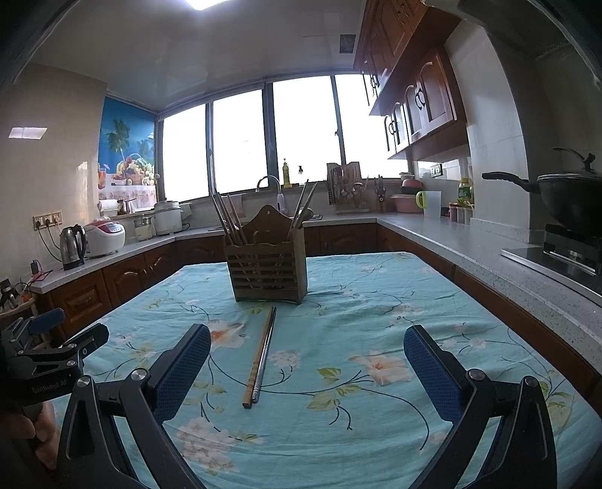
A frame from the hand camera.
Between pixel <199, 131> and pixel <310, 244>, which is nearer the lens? Pixel <310, 244>
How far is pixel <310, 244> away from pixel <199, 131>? 5.9 feet
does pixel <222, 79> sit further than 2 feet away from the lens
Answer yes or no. Yes
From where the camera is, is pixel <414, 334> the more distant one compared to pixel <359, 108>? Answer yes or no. No
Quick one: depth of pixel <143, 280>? 3.9 feet
